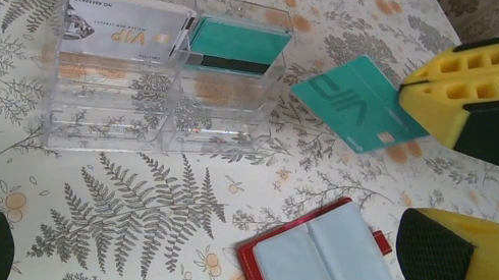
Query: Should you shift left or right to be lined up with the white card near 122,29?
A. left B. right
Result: A
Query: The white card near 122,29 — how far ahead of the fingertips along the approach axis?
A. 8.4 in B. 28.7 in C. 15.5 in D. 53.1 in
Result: A
